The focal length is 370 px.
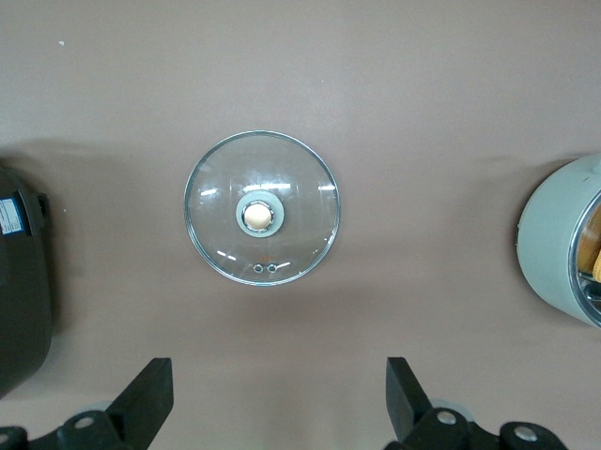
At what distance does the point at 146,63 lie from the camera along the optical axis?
1.738 feet

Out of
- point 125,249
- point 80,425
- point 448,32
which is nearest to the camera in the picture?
point 80,425

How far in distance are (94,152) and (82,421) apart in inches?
21.45

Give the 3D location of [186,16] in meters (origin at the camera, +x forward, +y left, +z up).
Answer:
(0.519, 0.168, 0.306)

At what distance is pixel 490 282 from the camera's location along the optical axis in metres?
0.583

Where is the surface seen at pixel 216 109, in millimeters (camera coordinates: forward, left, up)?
(540, 129, 179)

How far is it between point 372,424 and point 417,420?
1.941 ft

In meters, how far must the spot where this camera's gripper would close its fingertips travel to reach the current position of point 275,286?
0.425

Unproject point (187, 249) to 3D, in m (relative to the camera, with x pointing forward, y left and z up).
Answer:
(0.577, 0.184, -0.033)

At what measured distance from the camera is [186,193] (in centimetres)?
55.4

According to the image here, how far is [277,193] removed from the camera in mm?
560

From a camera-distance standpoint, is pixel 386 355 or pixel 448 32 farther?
pixel 386 355

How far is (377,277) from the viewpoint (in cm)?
58.3

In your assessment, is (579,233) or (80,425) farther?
(579,233)

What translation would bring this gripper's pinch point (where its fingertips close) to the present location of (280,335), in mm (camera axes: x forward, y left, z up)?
(436, 28, -113)

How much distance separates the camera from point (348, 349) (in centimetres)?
60.4

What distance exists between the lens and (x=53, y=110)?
541 millimetres

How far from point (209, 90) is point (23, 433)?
51.2 cm

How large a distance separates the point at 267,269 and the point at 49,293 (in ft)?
1.085

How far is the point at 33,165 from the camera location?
556 millimetres

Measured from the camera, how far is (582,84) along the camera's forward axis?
0.531 meters

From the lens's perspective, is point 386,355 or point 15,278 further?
point 386,355

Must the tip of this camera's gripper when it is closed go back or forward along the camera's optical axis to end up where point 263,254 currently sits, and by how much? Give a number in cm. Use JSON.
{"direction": "forward", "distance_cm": 41.3}

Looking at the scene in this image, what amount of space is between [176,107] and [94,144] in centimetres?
14.0

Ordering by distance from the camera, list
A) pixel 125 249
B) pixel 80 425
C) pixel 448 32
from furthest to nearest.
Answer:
pixel 125 249
pixel 448 32
pixel 80 425

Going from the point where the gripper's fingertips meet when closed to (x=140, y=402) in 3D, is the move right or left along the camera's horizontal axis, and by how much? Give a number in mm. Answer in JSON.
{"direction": "left", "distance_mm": 44}

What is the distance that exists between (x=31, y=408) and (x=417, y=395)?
30.06 inches
